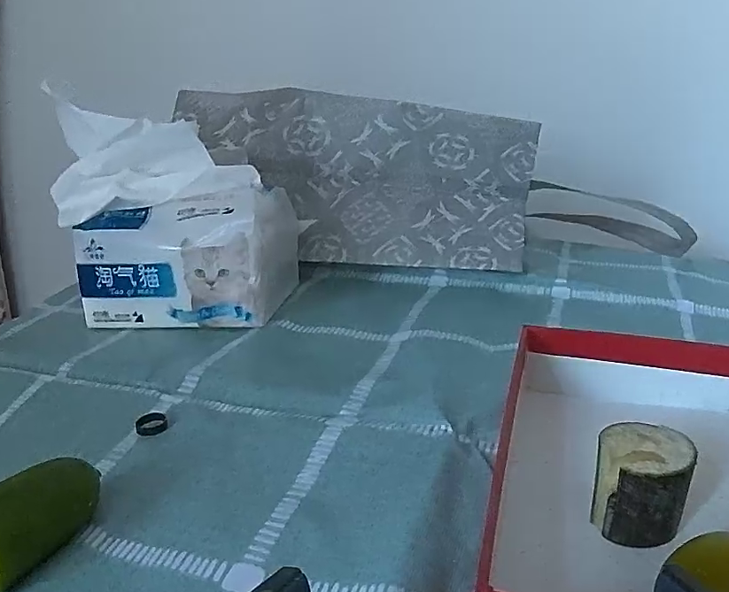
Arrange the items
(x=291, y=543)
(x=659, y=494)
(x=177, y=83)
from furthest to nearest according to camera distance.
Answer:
(x=177, y=83)
(x=291, y=543)
(x=659, y=494)

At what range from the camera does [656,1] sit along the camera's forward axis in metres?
0.668

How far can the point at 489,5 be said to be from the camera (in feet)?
2.382

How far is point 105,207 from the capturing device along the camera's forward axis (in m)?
0.409

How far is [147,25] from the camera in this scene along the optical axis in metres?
0.848

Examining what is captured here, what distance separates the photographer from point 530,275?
19.16 inches

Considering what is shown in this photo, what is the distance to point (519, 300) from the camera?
453 millimetres

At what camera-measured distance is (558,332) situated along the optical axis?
315 millimetres

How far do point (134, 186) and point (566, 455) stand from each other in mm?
309

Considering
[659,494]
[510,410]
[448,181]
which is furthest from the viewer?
[448,181]

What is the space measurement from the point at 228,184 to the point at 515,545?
285mm

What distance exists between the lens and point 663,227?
56.6cm

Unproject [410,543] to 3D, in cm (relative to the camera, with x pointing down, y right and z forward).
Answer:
(8.6, 1.5, 22.1)

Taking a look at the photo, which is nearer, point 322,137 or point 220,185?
point 220,185

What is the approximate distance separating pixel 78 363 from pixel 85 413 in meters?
0.069

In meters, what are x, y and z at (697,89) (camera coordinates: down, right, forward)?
(-0.258, 0.372, 0.682)

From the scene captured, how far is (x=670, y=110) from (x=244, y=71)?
1.732ft

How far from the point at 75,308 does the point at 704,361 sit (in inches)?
16.65

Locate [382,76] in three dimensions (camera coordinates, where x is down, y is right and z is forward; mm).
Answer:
(-270, 13, 786)

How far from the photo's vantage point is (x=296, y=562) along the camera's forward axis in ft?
0.709

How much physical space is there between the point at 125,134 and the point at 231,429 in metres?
0.211

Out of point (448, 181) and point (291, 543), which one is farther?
point (448, 181)

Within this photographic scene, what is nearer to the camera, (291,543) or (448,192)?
(291,543)
